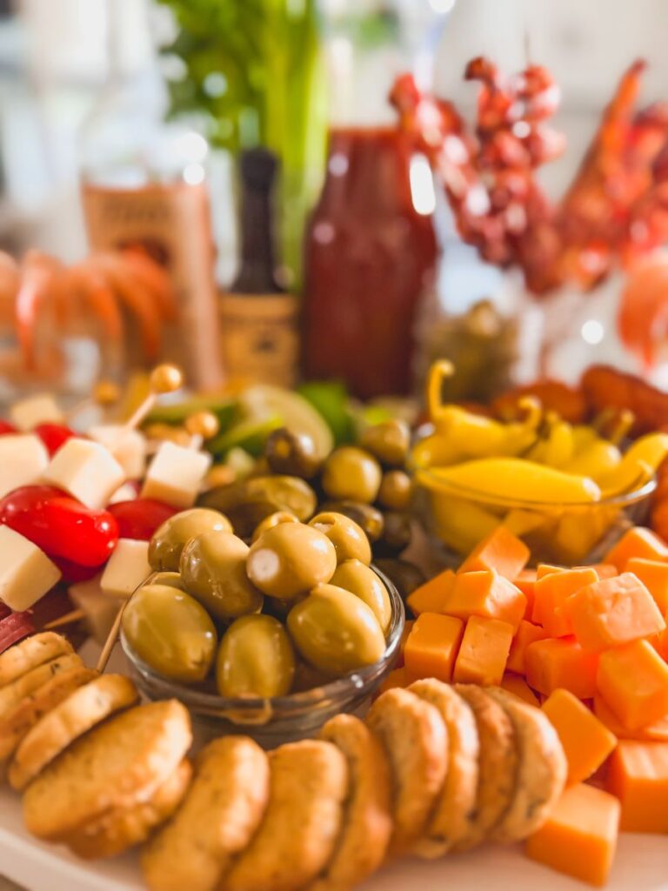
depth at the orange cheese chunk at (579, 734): 37.8 cm.
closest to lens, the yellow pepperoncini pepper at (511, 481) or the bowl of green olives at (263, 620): The bowl of green olives.
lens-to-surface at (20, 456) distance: 48.5 cm.
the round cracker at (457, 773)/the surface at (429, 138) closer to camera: The round cracker at (457, 773).
